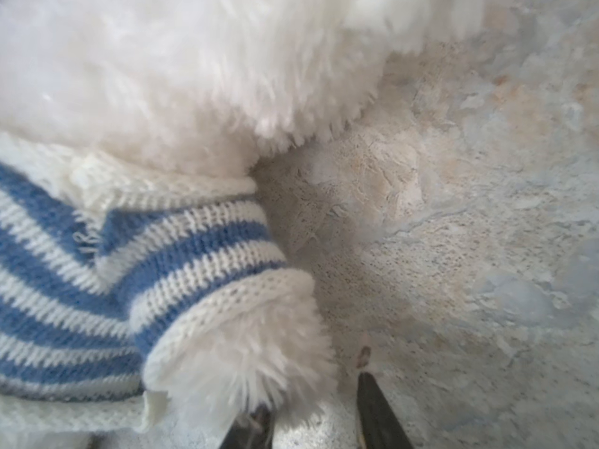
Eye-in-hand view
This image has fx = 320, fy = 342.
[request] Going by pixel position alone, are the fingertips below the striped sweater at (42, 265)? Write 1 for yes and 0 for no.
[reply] 1
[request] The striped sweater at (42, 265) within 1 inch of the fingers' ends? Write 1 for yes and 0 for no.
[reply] 0
